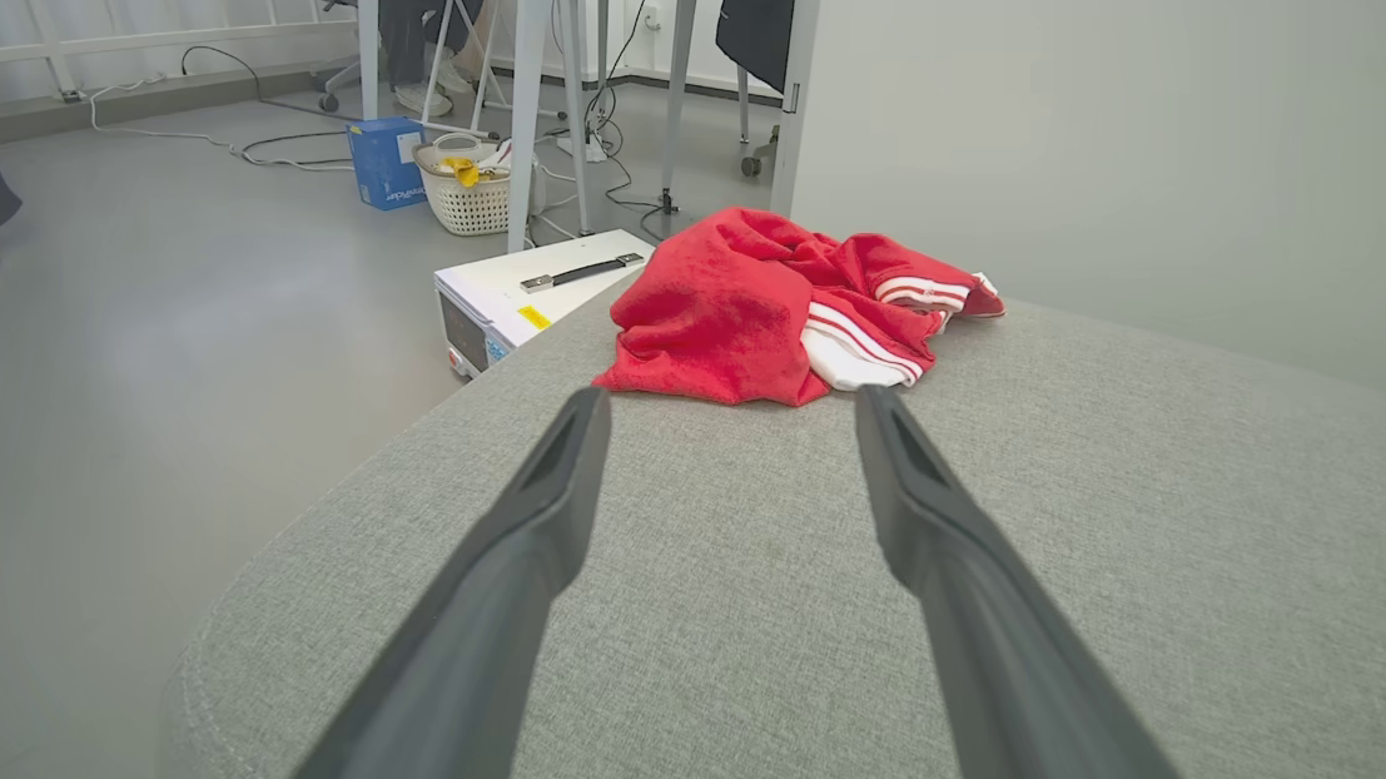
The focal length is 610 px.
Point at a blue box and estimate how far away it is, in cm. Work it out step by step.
Pixel: (385, 138)
Edge pixels: (382, 119), (397, 207)
Apparent span = √((397 − 382)² + (207 − 119)²) = 89 px
True span ≈ 19.0 cm
Distance from the camera = focal length × true span / apparent span = 610 × 19.0 / 89 = 130.2 cm
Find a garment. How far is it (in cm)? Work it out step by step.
Pixel: (768, 313)
Edge pixels: (624, 293), (940, 329)
Apparent span = √((940 − 624)² + (329 − 293)²) = 318 px
True span ≈ 17.4 cm
Distance from the camera = focal length × true span / apparent span = 610 × 17.4 / 318 = 33.4 cm
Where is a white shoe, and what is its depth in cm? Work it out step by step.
Pixel: (412, 94)
Edge pixels: (393, 92), (451, 105)
Apparent span = √((451 − 393)² + (105 − 92)²) = 59 px
True span ≈ 18.3 cm
Distance from the camera = focal length × true span / apparent span = 610 × 18.3 / 59 = 189.2 cm
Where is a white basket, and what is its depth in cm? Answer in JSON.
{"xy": [467, 207], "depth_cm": 121.2}
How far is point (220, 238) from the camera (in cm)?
133.7
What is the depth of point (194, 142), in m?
1.88
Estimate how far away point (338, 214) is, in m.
1.44
